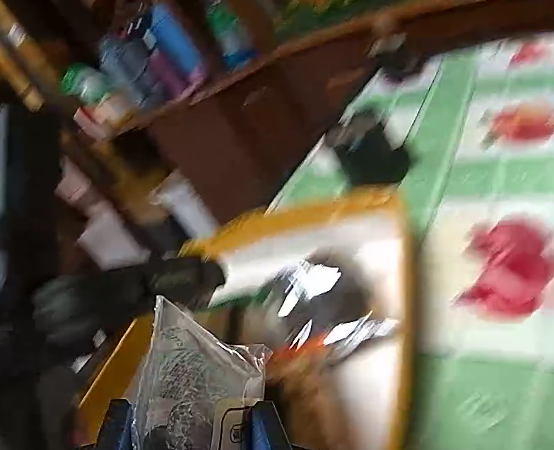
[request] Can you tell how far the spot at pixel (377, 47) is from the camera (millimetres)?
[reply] 552mm
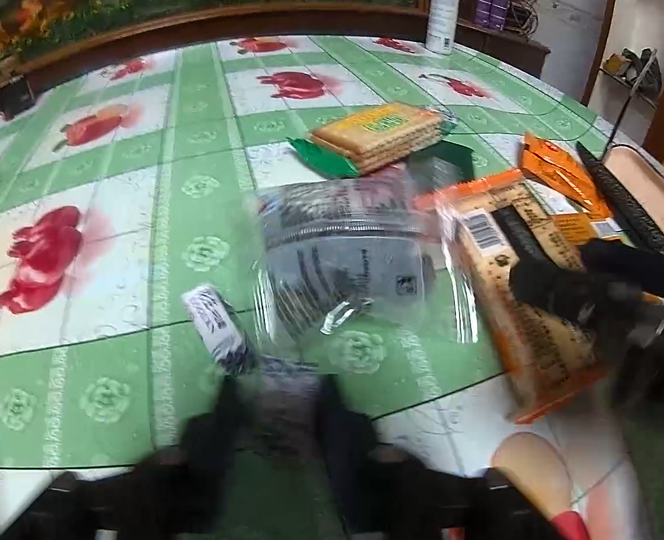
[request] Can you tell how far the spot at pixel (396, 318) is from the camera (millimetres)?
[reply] 147mm
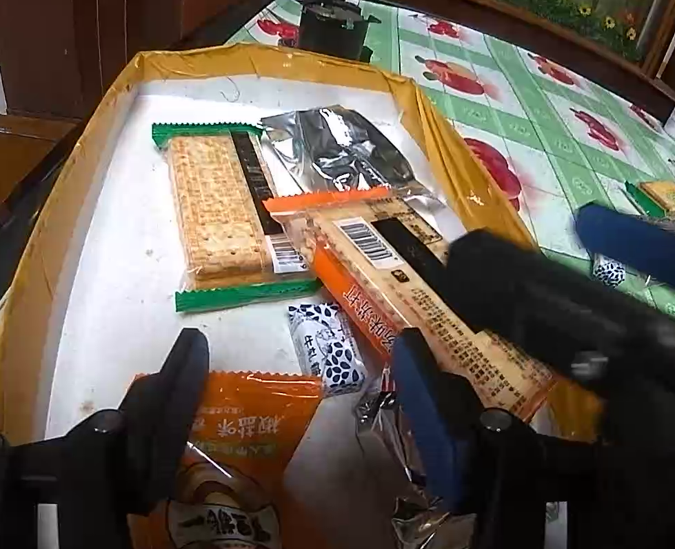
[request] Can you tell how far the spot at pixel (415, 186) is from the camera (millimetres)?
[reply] 216mm
